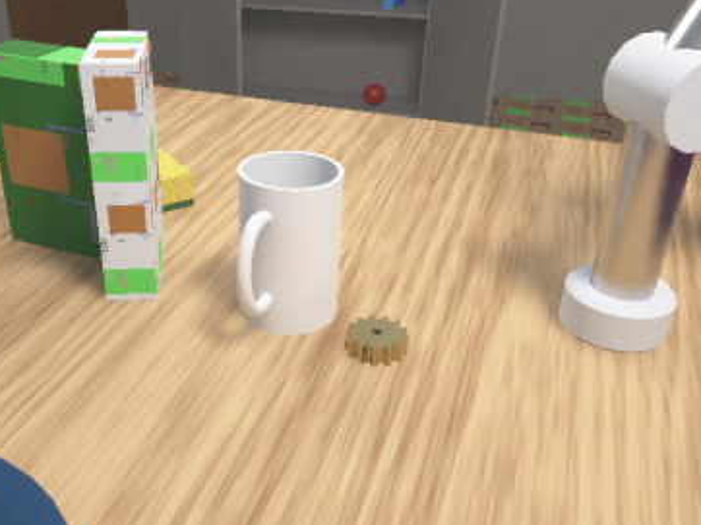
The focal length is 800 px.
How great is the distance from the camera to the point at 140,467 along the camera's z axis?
0.439 meters

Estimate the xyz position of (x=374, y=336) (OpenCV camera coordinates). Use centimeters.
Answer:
(1.6, 5.0, 54.6)

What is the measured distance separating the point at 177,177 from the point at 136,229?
16.9 cm

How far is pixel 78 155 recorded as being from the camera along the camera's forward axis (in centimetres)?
61.0

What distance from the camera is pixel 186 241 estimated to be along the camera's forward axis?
68.8 cm

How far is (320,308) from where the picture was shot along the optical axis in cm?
56.8

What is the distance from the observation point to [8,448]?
17.57 inches

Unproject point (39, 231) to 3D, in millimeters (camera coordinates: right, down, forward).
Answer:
(-260, -26, 659)

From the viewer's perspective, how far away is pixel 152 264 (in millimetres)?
585

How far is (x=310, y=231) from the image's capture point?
0.533 metres

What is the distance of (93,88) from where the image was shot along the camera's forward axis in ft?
1.704

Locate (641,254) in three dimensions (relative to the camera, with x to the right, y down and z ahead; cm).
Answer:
(19.6, -0.5, 54.9)

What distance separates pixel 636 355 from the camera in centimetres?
56.9
